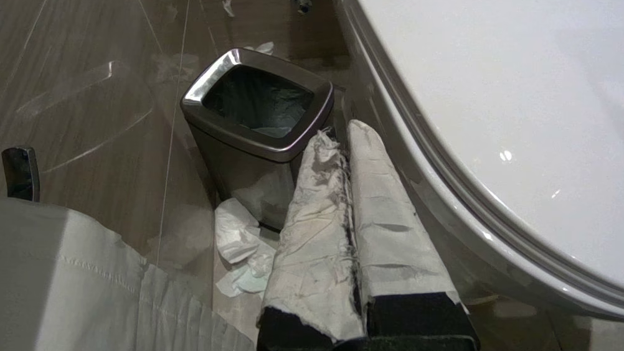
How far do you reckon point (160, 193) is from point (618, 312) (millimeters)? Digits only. 516
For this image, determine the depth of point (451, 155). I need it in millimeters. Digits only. 387
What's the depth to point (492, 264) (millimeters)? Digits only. 387
